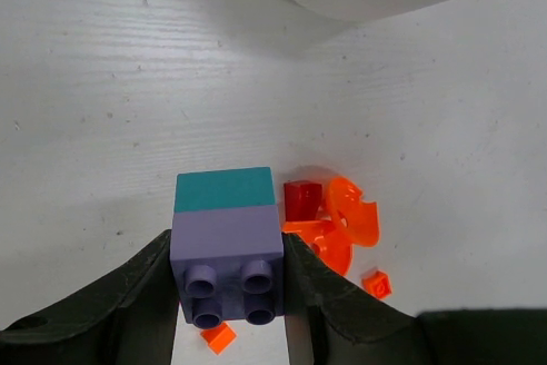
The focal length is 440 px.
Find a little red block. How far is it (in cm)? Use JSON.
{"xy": [301, 195], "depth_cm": 25.8}
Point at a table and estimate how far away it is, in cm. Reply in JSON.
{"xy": [32, 87], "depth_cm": 20.9}
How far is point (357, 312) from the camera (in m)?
0.078
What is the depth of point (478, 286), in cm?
35.6
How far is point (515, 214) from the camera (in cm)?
36.2
